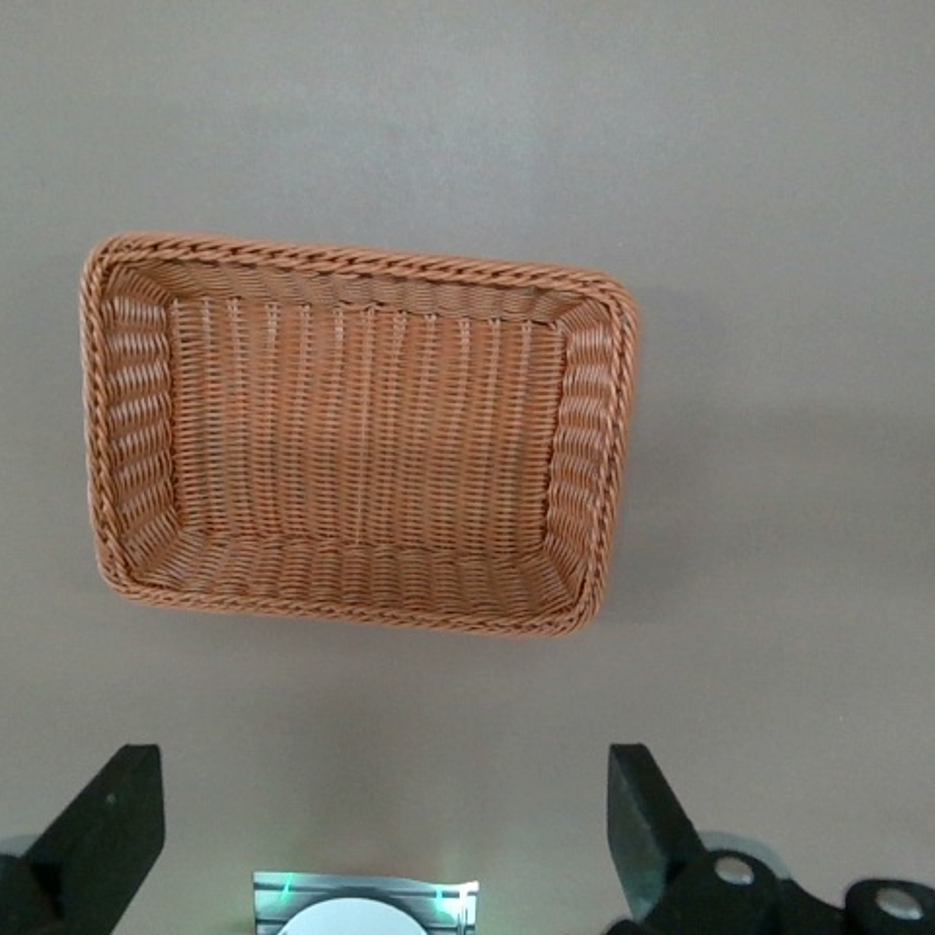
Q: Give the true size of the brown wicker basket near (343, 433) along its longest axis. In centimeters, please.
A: 34.5
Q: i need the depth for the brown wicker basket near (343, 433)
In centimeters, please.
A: 54.6
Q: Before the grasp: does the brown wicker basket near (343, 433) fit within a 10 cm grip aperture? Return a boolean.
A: false
